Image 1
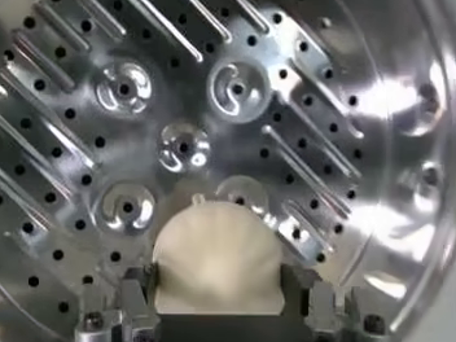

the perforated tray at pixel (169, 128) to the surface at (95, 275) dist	104 mm
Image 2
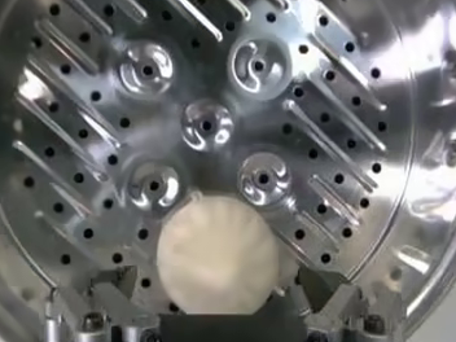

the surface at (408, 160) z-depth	297 mm
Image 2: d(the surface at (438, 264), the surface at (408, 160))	84 mm
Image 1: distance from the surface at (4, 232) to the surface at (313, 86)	219 mm
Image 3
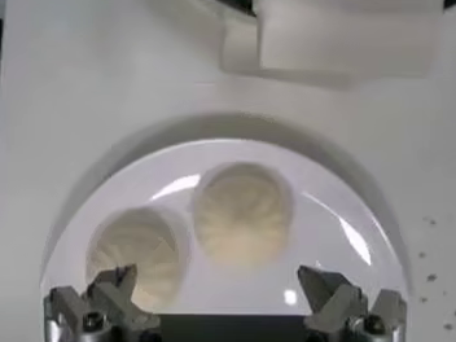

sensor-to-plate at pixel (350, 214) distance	369 mm
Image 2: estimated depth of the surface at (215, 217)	249 mm
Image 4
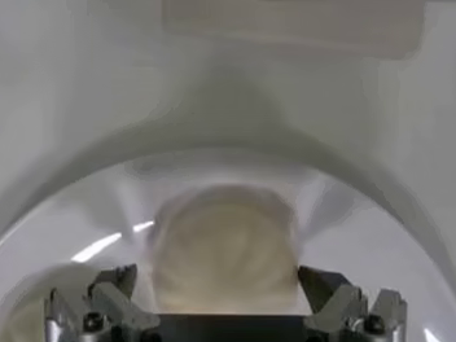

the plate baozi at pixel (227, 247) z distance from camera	233 mm
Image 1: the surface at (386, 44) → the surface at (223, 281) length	183 mm
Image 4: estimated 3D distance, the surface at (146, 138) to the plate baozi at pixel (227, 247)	81 mm
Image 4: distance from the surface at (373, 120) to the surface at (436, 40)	65 mm
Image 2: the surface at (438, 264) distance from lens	235 mm
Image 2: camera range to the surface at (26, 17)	251 mm
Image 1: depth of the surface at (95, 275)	263 mm
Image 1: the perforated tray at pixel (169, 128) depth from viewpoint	269 mm
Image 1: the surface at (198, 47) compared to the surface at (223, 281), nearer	The surface at (223, 281)
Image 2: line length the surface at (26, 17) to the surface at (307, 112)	189 mm
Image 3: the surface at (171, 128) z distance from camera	382 mm
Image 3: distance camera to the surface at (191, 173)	362 mm
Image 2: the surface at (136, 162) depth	272 mm
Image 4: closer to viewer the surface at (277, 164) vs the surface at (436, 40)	The surface at (277, 164)
